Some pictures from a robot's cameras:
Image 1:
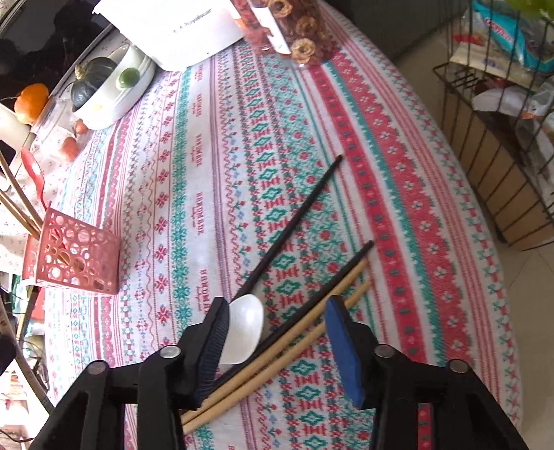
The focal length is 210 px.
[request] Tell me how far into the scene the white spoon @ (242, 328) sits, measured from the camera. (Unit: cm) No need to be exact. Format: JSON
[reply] {"answer_cm": 16}
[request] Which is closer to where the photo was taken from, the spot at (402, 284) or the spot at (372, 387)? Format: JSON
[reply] {"answer": "spot at (372, 387)"}
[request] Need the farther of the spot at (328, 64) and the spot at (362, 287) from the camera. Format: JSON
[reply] {"answer": "spot at (328, 64)"}
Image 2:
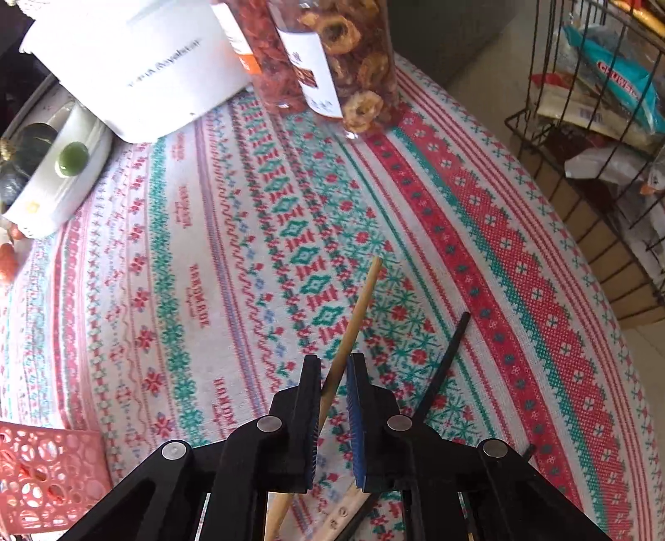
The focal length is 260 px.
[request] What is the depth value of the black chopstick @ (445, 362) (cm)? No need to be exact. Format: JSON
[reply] {"answer_cm": 13}
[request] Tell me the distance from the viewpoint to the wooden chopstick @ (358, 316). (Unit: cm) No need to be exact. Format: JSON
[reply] {"answer_cm": 14}
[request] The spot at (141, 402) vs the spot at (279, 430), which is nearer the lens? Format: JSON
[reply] {"answer": "spot at (279, 430)"}
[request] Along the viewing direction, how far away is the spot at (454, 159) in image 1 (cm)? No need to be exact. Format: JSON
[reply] {"answer_cm": 15}
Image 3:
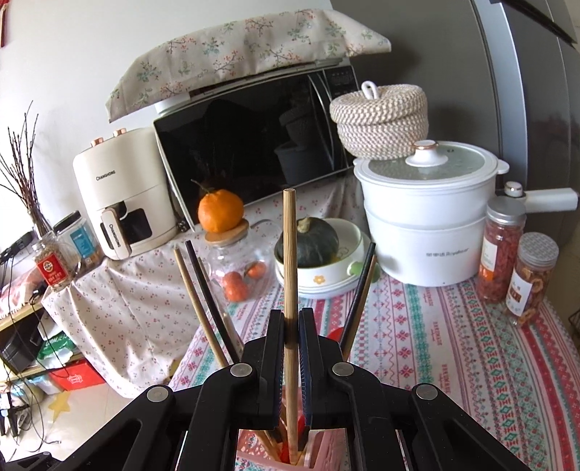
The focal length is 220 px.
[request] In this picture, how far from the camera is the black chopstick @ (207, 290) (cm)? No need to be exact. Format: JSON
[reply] {"answer_cm": 17}
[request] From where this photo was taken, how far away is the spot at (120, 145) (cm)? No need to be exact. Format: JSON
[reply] {"answer_cm": 49}
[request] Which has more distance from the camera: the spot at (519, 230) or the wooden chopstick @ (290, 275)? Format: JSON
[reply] {"answer": "spot at (519, 230)"}
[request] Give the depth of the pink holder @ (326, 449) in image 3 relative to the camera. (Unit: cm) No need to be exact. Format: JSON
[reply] {"answer_cm": 16}
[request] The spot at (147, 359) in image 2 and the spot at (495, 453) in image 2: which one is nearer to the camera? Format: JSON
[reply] {"answer": "spot at (495, 453) in image 2"}
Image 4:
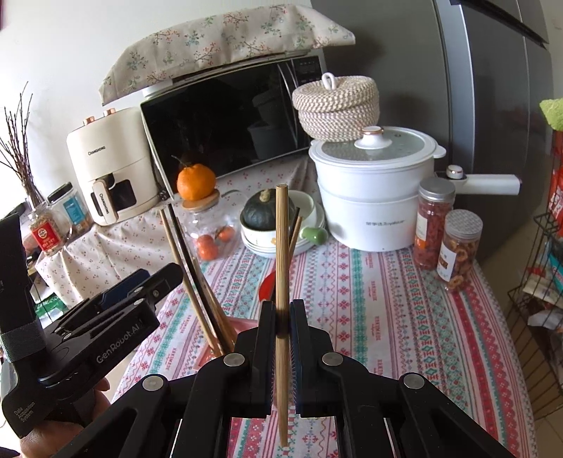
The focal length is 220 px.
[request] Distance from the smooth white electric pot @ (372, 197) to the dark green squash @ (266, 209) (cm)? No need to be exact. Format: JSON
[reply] {"answer_cm": 20}
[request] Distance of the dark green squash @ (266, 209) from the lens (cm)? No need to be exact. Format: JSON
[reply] {"answer_cm": 49}
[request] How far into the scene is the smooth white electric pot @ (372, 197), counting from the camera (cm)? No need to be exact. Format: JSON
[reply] {"answer_cm": 39}
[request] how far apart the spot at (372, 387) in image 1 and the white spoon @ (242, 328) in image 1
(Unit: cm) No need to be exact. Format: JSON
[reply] {"answer_cm": 11}
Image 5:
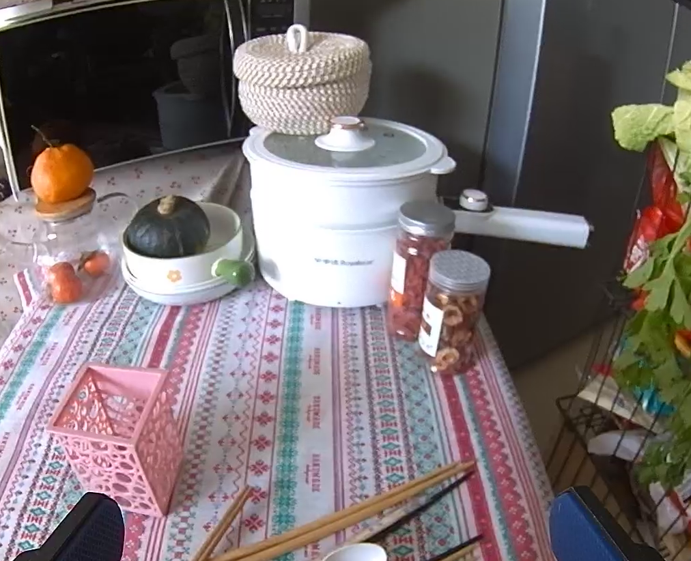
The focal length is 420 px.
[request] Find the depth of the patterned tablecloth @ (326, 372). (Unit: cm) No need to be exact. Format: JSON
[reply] {"answer_cm": 52}
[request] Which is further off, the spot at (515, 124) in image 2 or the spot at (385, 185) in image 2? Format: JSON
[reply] {"answer": "spot at (515, 124) in image 2"}
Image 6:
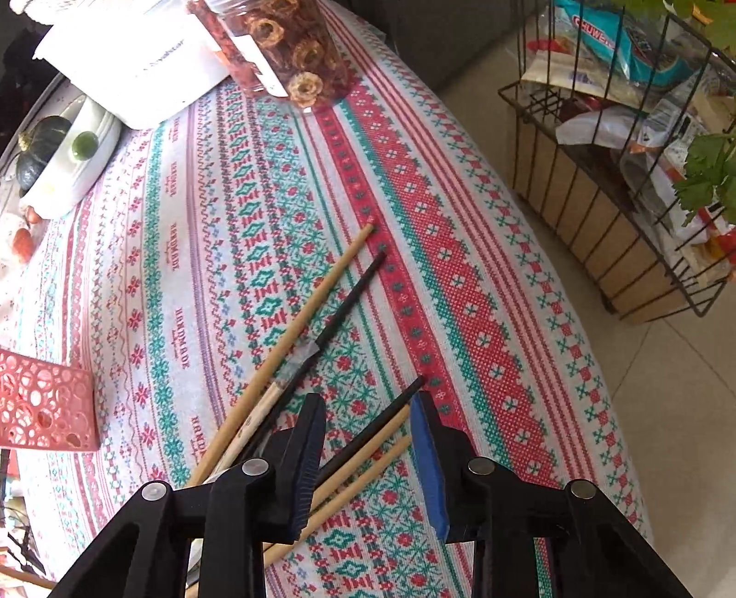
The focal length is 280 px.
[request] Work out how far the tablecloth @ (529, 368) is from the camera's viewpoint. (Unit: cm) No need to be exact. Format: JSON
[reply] {"answer_cm": 14}
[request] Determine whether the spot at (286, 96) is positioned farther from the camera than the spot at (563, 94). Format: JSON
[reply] {"answer": false}
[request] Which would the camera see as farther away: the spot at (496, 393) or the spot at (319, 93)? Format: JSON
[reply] {"answer": "spot at (319, 93)"}
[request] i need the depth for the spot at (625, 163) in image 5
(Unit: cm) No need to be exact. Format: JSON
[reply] {"answer_cm": 87}
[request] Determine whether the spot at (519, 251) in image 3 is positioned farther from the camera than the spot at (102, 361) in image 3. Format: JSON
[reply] {"answer": false}
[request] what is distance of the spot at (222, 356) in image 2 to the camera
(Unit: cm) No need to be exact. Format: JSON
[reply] {"answer_cm": 15}
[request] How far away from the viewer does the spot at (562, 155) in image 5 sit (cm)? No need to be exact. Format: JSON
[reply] {"answer_cm": 73}
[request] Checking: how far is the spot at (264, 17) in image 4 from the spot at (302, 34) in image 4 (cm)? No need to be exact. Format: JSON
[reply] {"answer_cm": 10}
